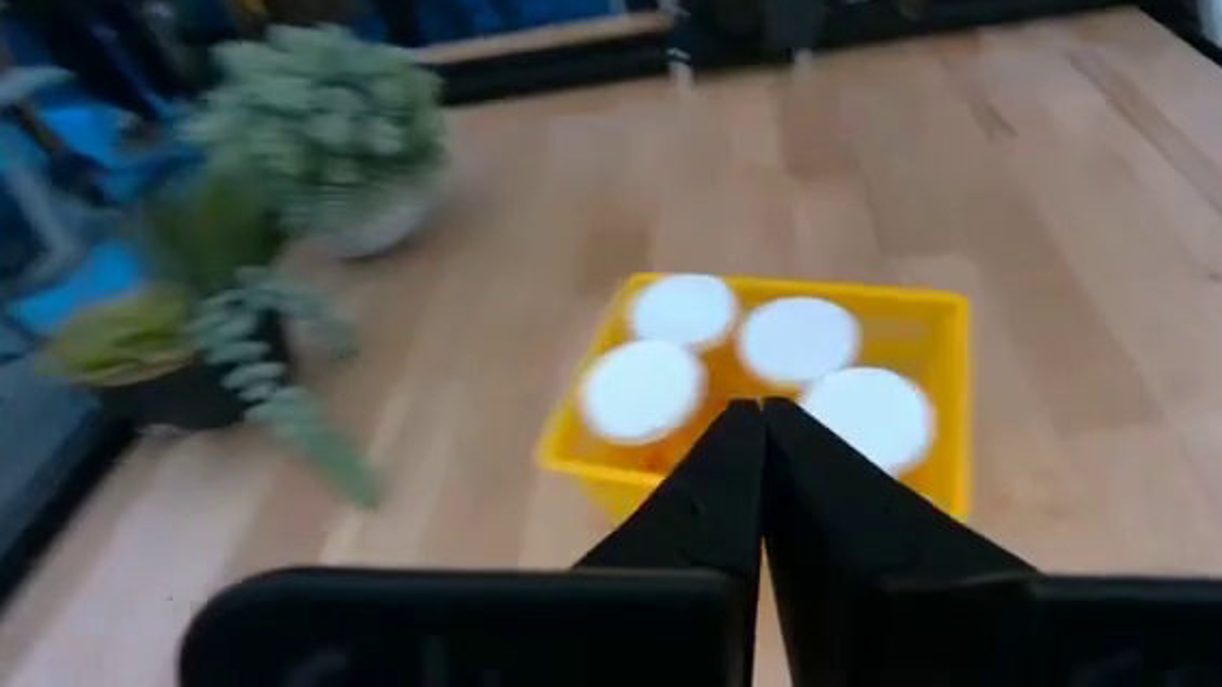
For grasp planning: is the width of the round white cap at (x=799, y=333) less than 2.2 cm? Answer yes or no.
No.
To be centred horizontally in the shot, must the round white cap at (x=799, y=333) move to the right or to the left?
left
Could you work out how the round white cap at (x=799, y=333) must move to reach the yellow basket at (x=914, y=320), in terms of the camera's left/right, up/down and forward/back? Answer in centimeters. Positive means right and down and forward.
(5.3, -0.4, 2.6)
